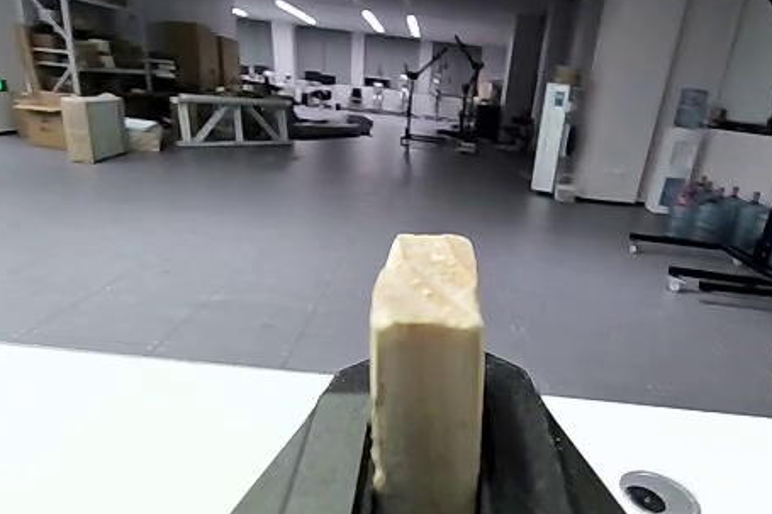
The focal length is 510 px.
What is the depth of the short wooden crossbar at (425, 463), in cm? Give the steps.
Real span: about 1.3 cm
Edge pixels: (372, 463), (479, 463)
Span in pixels = 479 - 372 = 107 px
Distance from the camera = focal length * real span / span in pixels = 510 * 1.3 / 107 = 6.2 cm
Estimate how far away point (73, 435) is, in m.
0.392
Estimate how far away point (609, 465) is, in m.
0.424
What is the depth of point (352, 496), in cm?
6.1
